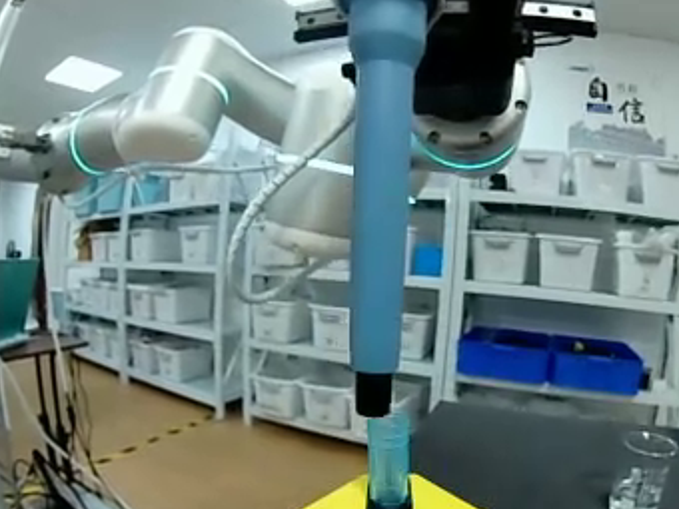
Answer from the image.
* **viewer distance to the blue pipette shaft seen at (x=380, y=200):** 3 inches
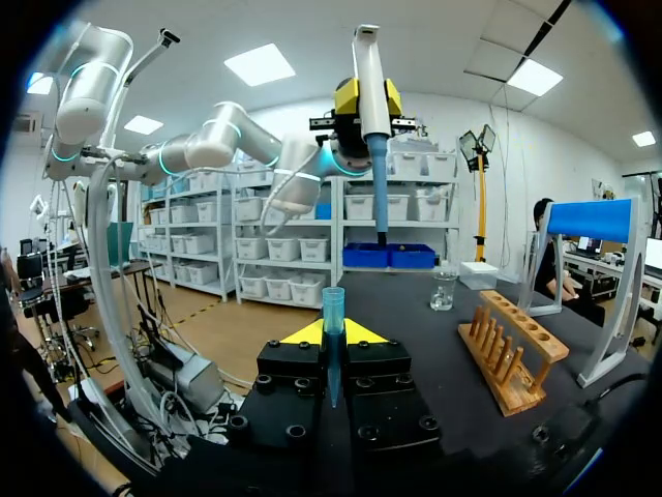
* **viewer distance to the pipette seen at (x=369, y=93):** 6 inches
